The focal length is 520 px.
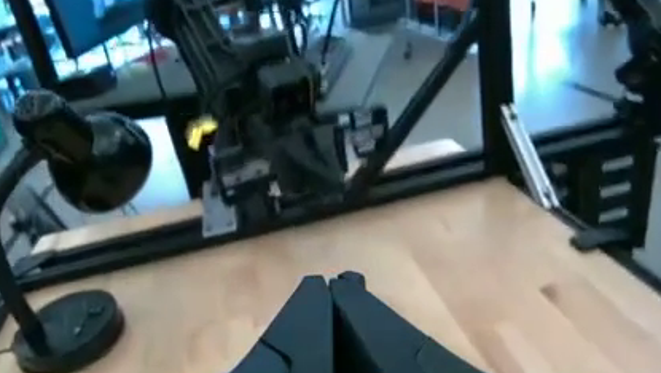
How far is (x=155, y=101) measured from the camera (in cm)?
99.5

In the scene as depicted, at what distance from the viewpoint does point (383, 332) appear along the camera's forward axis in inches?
3.11

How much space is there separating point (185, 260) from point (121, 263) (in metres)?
0.097

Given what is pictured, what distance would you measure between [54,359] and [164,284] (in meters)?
0.170

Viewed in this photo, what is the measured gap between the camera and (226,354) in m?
0.528

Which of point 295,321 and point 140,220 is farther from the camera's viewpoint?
point 140,220

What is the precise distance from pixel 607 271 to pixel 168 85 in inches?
31.98

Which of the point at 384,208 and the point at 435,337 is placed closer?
the point at 435,337

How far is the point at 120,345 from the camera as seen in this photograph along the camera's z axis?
1.861 feet

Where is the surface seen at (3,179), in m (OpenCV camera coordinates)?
(-0.332, -0.008, 0.490)

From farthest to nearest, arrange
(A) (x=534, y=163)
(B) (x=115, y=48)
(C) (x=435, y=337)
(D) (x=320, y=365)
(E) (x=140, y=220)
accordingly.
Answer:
(B) (x=115, y=48) → (E) (x=140, y=220) → (A) (x=534, y=163) → (C) (x=435, y=337) → (D) (x=320, y=365)

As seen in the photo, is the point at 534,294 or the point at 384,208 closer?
the point at 534,294

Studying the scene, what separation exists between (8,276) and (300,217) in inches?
14.85

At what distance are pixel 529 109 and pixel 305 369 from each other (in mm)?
3150

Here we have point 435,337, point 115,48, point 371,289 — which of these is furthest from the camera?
point 115,48

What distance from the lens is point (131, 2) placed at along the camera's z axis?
3.913ft

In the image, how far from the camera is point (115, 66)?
3.661 feet

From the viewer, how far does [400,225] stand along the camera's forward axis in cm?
69.5

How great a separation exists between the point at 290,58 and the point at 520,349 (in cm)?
34.1

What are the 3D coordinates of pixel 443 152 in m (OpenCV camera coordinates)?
(0.180, -0.055, 0.867)

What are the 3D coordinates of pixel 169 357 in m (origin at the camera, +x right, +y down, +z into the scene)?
(-0.174, 0.185, 0.537)

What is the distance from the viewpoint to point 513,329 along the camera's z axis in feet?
1.639

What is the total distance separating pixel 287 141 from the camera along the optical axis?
0.468 metres
